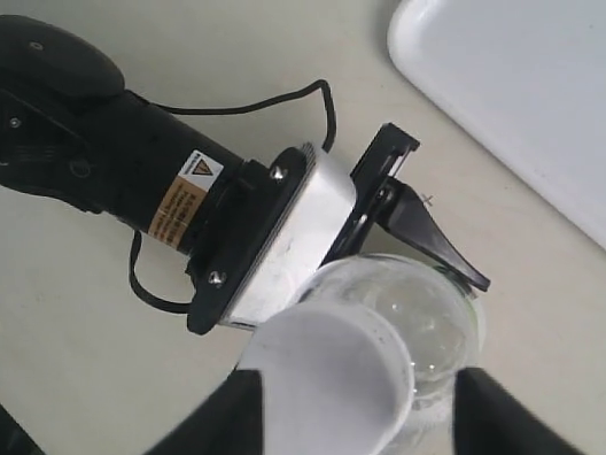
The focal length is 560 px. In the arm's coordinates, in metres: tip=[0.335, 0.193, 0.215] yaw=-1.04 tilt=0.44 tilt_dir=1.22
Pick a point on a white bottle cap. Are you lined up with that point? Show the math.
White bottle cap: pixel (332, 391)
Spot straight below the gripper: (364, 409)
Error right in the image ≈ -0.007 m
Error up in the image ≈ 0.003 m
Image right, in the arm's axes = (cos(yaw), sin(yaw)) = (cos(-1.04), sin(-1.04)) = (0.506, -0.862)
Image up, in the arm's axes = (-sin(yaw), cos(yaw)) = (0.862, 0.506)
Move = error right * image right + error up * image up = -0.007 * (0.506, -0.862) + 0.003 * (0.862, 0.506) = (-0.001, 0.008) m
Target = tip + move = (0.335, 0.193) + (-0.001, 0.008) = (0.334, 0.201) m
Distance to move = sqrt((-0.001)^2 + 0.008^2) = 0.008 m
Lined up (within 0.02 m)? 0.008 < 0.02, so yes
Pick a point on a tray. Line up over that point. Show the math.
Tray: pixel (587, 126)
Spot straight below the gripper: (364, 409)
Error right in the image ≈ 0.069 m
Error up in the image ≈ 0.106 m
Image right, in the arm's axes = (cos(yaw), sin(yaw)) = (cos(-1.04), sin(-1.04)) = (0.506, -0.862)
Image up, in the arm's axes = (-sin(yaw), cos(yaw)) = (0.862, 0.506)
Move = error right * image right + error up * image up = 0.069 * (0.506, -0.862) + 0.106 * (0.862, 0.506) = (0.126, -0.006) m
Target = tip + move = (0.335, 0.193) + (0.126, -0.006) = (0.461, 0.187) m
Distance to move = sqrt(0.126^2 + (-0.006)^2) = 0.126 m
Lined up before moving (within 0.02 m)? 0.126 >= 0.02, so no
